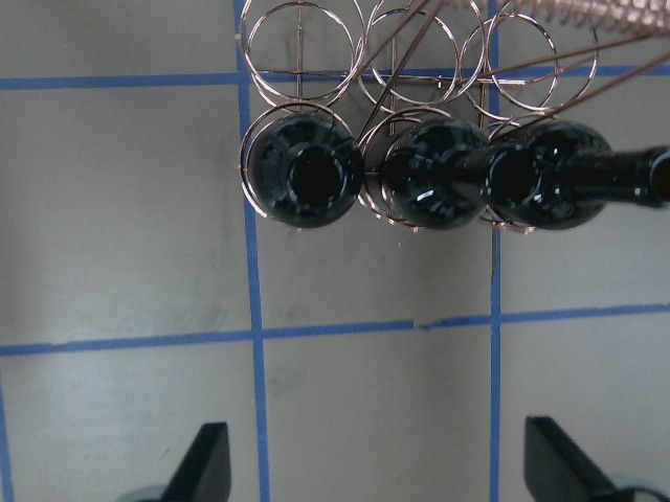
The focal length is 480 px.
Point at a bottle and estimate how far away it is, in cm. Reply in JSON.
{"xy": [317, 159], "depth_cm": 27.0}
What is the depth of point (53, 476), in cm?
46.5
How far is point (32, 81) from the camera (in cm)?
42.4
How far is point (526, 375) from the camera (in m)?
0.498
